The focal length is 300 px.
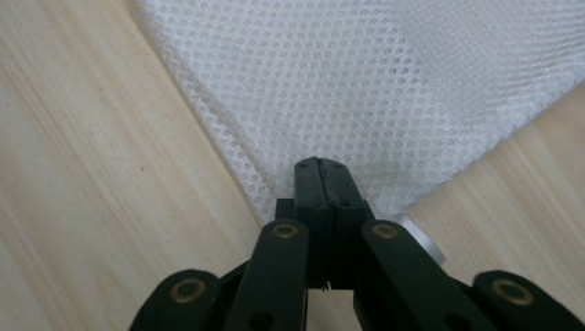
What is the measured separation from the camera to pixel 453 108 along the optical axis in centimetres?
11.3

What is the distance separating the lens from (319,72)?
0.112 m

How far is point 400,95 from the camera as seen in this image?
11.1 centimetres

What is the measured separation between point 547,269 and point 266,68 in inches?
5.30

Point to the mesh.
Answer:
(387, 90)

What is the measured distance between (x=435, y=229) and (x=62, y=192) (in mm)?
141

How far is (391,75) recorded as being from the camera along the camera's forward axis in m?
0.113

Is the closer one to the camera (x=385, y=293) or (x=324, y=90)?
(x=385, y=293)

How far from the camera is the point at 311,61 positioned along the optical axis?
113mm

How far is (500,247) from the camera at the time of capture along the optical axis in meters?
0.118

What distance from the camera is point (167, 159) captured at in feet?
0.372

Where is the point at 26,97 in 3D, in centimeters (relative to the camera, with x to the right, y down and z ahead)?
(-10.1, -2.6, 11.3)

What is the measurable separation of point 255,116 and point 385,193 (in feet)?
0.176

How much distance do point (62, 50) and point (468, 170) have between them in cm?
16.7

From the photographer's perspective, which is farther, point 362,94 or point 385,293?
point 362,94

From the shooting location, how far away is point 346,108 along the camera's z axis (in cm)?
11.0

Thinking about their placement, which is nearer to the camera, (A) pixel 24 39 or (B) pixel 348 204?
(B) pixel 348 204

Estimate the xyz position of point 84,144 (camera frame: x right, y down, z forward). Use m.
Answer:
(-0.078, -0.008, 0.112)
